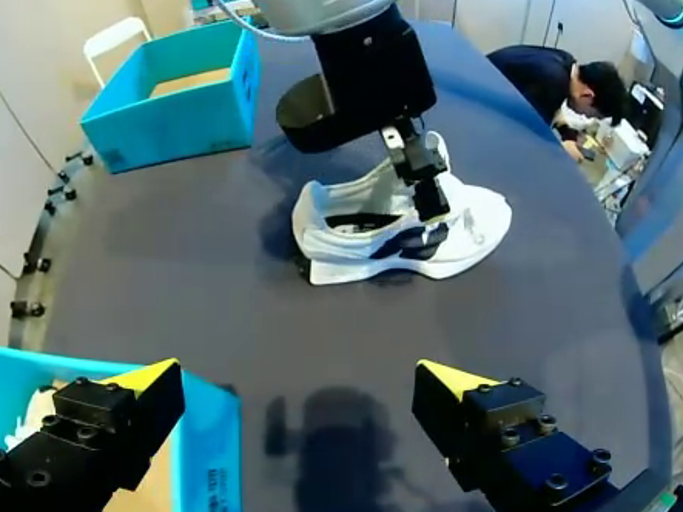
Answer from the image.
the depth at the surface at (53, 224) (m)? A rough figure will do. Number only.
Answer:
1.44
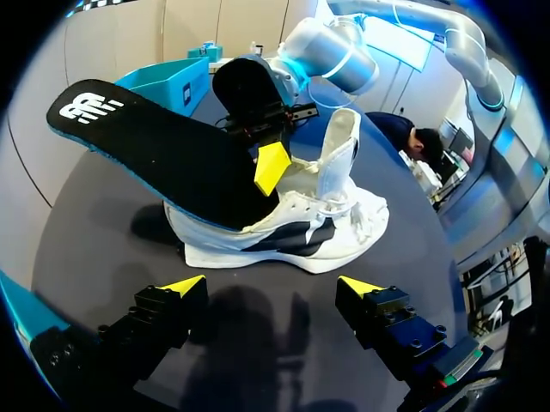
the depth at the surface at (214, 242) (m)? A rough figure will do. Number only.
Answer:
0.16
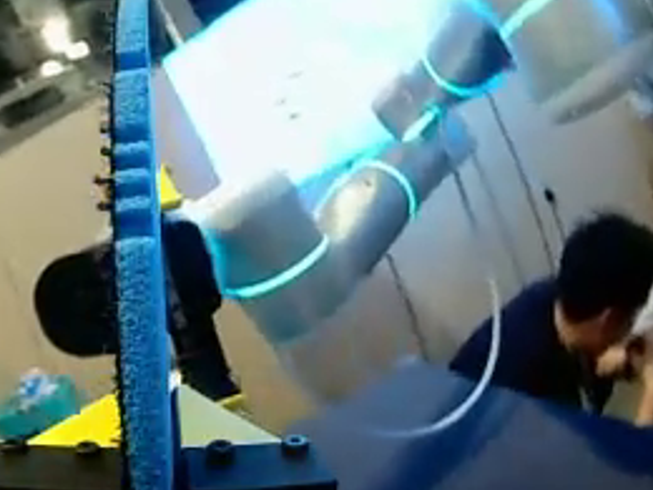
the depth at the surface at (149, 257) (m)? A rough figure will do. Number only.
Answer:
0.07
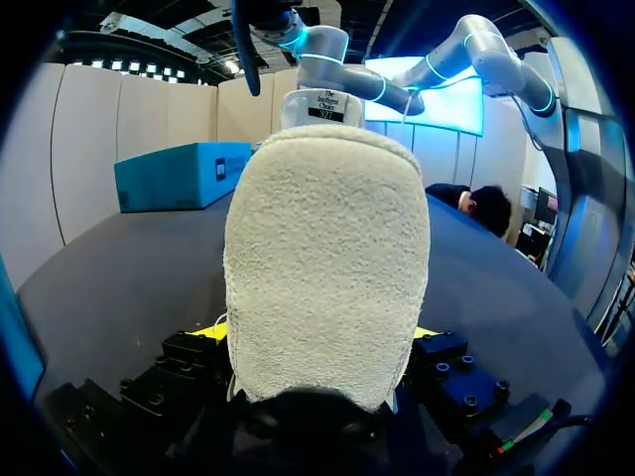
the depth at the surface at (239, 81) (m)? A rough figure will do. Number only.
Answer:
1.97
